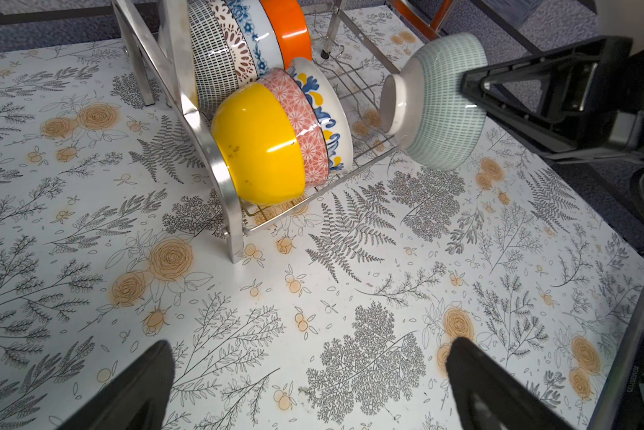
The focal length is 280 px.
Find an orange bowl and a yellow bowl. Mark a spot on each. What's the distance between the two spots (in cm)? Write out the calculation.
Orange bowl: pixel (283, 9), depth ≈ 29.8 cm
Yellow bowl: pixel (252, 128), depth ≈ 22.4 cm
Offset in the image plane ≈ 13.4 cm
Depth offset = 29.8 − 22.4 = 7.4 cm
Straight-line distance = √(offset in the image plane² + depth offset²) = √(13.4² + 7.4²) = 15.3 cm
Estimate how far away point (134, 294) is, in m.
0.26
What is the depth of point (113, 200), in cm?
29.8
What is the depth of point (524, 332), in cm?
35.0
